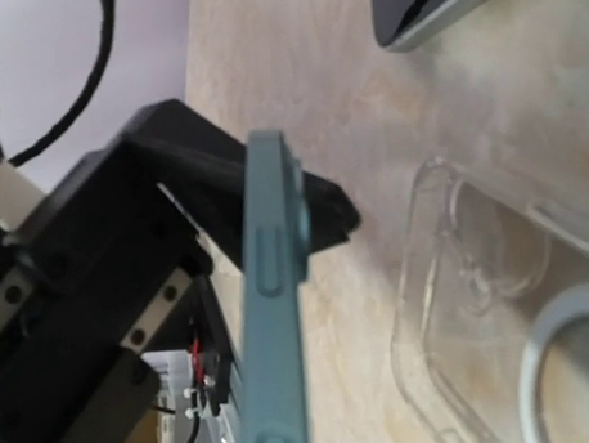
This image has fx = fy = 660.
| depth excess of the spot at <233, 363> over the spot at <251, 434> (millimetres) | 412 |
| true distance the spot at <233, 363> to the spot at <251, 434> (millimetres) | 422 |
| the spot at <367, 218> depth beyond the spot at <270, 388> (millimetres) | 169 |
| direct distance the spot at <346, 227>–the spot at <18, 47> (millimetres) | 572 |
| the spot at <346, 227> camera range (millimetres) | 172 |
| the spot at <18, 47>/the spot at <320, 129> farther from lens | spot at <18, 47> |
